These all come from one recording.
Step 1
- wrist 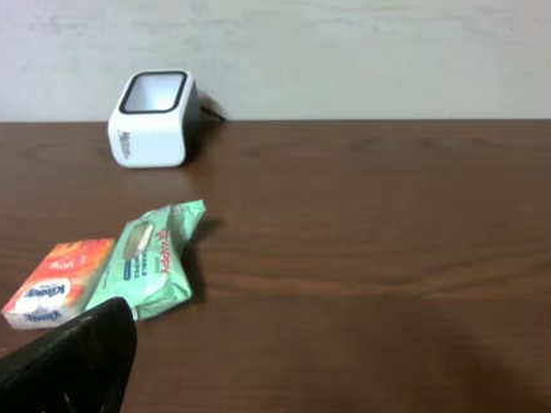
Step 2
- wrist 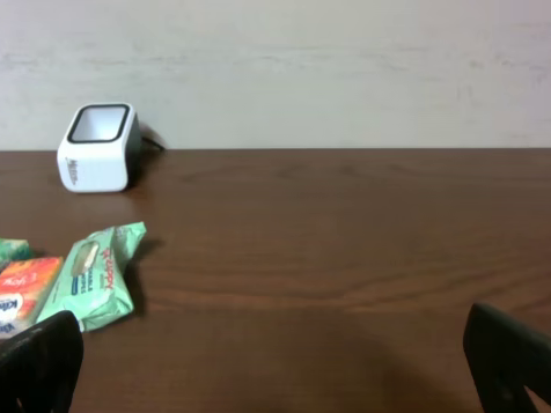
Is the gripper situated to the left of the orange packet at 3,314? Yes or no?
No
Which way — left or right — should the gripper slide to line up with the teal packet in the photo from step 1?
Left
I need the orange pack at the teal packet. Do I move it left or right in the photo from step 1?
Right
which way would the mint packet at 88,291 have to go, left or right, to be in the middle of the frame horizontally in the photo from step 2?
Right
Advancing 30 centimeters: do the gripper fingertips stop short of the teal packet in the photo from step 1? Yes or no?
No
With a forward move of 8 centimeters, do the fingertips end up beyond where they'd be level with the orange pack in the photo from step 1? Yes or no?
No
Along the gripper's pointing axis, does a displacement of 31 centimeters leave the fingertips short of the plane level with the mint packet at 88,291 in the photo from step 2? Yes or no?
No
